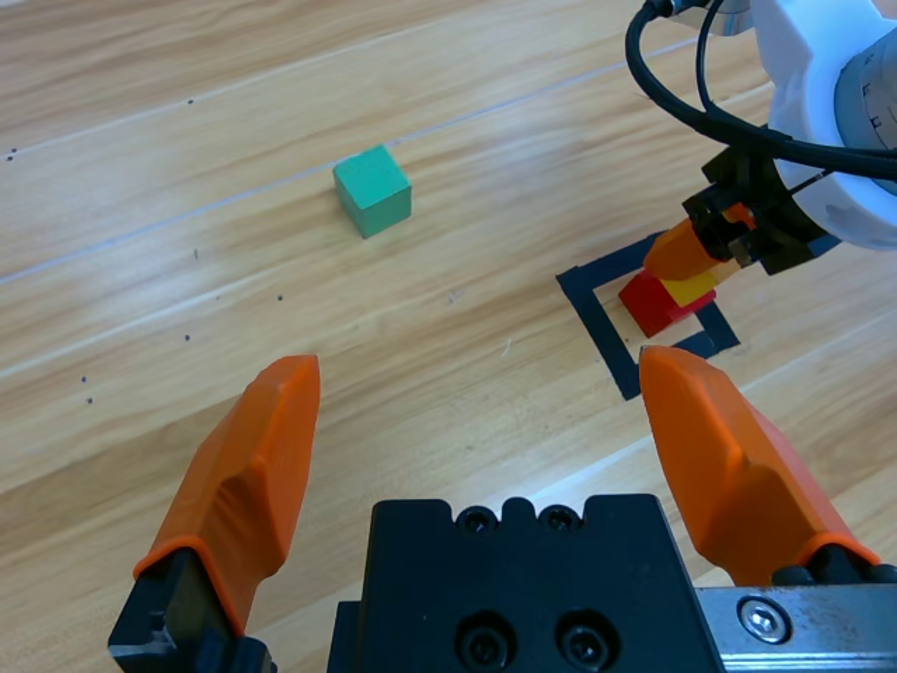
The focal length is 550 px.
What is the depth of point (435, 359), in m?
0.382
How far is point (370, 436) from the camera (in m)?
0.362
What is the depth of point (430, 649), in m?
0.063
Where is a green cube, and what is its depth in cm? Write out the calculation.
Position in the image: (374, 191)
Edges: (356, 154), (391, 224)
Size in the image = sqrt((391 - 356)^2 + (224 - 154)^2) = 78 px
Real size ≈ 5.4 cm
Distance from the camera = focal length * real size / size in the image = 550 * 5.4 / 78 = 38.1 cm
